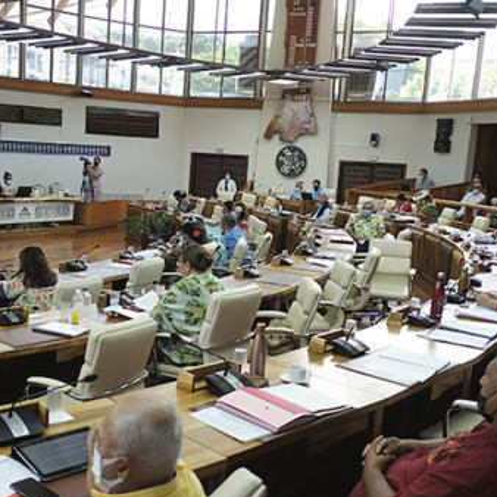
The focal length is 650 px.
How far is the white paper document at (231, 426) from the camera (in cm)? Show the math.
Opposite edges: (197, 410), (261, 438)
True size ≈ 27.9 cm
Size in the image = √((261 - 197)² + (438 - 410)²) = 70 px
Depth = focal length × true size / size in the image = 650 × 27.9 / 70 = 259.1 cm
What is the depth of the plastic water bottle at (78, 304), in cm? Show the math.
Opposite edges: (78, 288), (77, 324)
True size ≈ 23.2 cm
Size in the image = √((78 - 77)² + (324 - 288)²) = 36 px
Depth = focal length × true size / size in the image = 650 × 23.2 / 36 = 418.9 cm
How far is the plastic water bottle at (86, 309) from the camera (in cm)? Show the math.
Opposite edges: (86, 287), (86, 326)
True size ≈ 26.7 cm
Size in the image = 326 - 287 = 39 px
Depth = focal length × true size / size in the image = 650 × 26.7 / 39 = 445.0 cm
